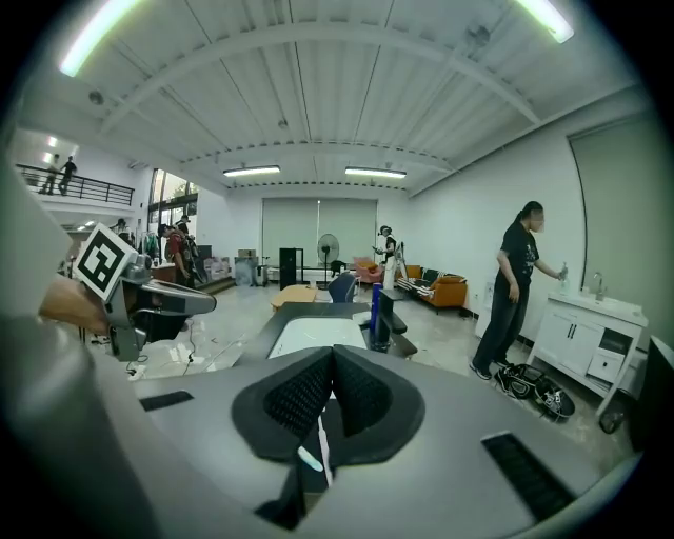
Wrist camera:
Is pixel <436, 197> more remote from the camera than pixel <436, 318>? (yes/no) yes
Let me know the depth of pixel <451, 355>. 137 cm
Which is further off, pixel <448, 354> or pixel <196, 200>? pixel <196, 200>
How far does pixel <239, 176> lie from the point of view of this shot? 339 cm
